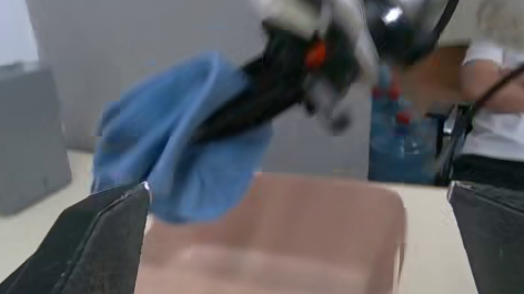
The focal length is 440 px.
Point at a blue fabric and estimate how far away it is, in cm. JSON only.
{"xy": [197, 181], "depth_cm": 25.6}
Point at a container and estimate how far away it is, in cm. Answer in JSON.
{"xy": [285, 271], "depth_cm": 42.7}
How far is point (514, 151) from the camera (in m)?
0.945
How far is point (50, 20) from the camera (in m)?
0.731
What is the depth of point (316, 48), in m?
0.244
